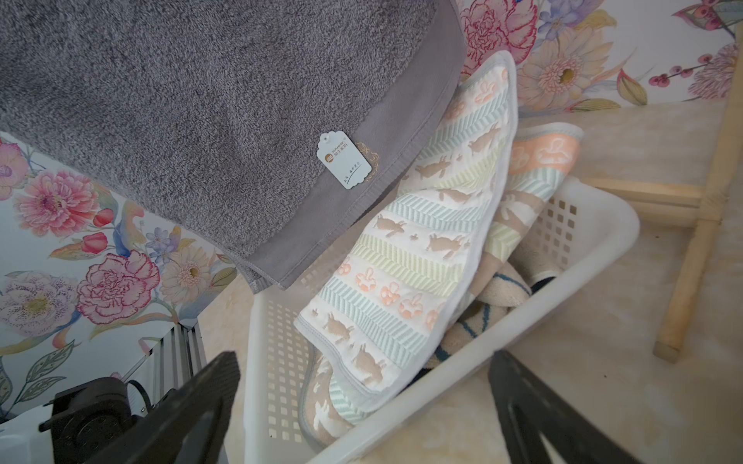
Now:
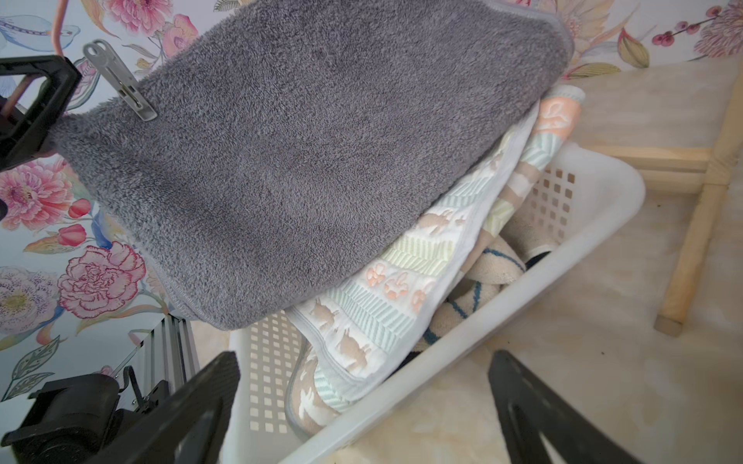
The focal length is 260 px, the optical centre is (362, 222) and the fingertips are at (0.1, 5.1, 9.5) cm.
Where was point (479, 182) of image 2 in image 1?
[483, 207]
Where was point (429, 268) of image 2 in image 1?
[442, 289]
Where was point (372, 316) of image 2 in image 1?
[388, 333]
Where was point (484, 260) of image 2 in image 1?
[493, 284]
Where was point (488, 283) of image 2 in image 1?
[496, 305]
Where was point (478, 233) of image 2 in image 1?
[480, 254]
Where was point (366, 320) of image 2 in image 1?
[382, 337]
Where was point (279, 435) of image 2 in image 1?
[295, 444]
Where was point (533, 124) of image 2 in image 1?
[537, 157]
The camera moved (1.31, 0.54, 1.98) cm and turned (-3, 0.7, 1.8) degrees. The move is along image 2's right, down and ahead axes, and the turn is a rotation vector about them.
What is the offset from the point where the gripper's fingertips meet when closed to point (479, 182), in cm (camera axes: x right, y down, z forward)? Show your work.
Same point in image 1: (483, 207)
Lens distortion: small, but non-square pixels can throw off triangulation
Estimated depth: about 20.7 cm
Right of the camera: about 9.3 cm
Down from the camera: about -3.0 cm
From the fingertips = (right, down, depth) - fingertips = (9.3, -3.0, 20.7) - (0.1, 5.1, 9.5) = (9.2, -8.1, 11.2) cm
Between the fingers? no
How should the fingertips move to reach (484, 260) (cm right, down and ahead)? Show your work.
Same point in image 1: (493, 284)
Lens distortion: small
Corrected for the turn = (493, 284) rotated by (3, -0.7, -1.8) degrees = (489, 265)
Disparity in x = 489 - 484 = 5 px, too small to triangulate
Estimated depth: about 20.3 cm
Right of the camera: about 9.5 cm
Down from the camera: about 2.8 cm
From the fingertips = (right, down, depth) - fingertips = (9.5, 2.8, 20.3) - (0.1, 5.1, 9.5) = (9.4, -2.3, 10.8) cm
Between the fingers? no
